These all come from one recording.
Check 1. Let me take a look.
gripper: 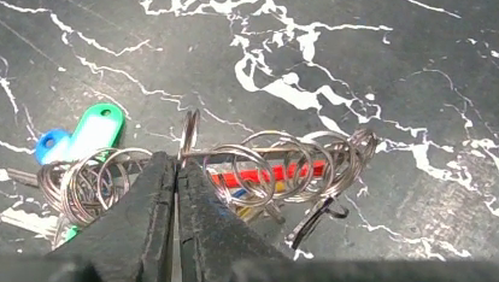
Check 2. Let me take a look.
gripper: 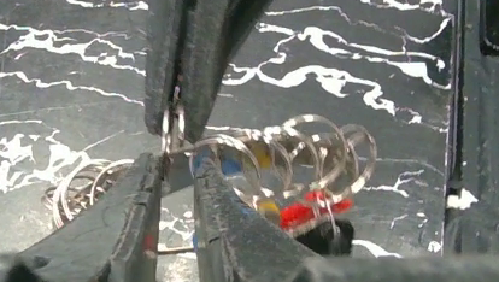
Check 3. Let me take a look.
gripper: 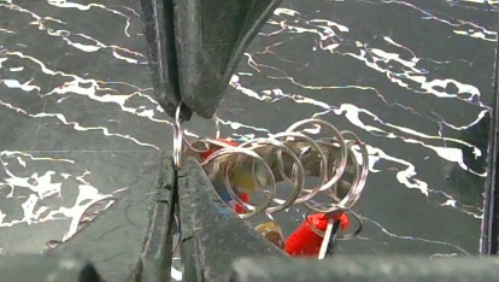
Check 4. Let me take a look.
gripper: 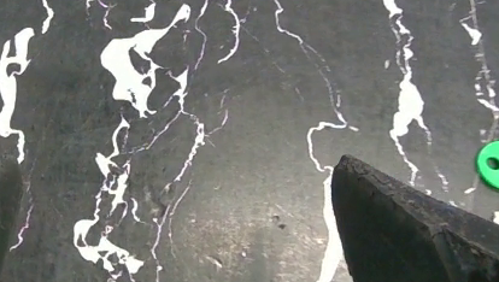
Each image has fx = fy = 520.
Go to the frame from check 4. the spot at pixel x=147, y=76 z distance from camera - 228 mm
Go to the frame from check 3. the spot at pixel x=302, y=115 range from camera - 414 mm
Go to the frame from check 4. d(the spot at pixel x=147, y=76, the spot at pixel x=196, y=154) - 42 mm
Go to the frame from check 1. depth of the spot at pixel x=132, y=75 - 292 mm
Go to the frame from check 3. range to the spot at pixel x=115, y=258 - 76 mm
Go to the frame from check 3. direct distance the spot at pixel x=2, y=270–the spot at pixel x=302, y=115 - 387 mm
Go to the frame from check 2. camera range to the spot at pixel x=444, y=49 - 403 mm
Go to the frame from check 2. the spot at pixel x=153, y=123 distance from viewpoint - 145 mm
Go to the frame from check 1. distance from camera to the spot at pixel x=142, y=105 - 288 mm
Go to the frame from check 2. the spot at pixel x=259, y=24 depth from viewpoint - 412 mm
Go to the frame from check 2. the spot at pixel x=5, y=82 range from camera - 370 mm
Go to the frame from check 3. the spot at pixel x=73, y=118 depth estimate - 394 mm
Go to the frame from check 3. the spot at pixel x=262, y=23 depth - 168 mm
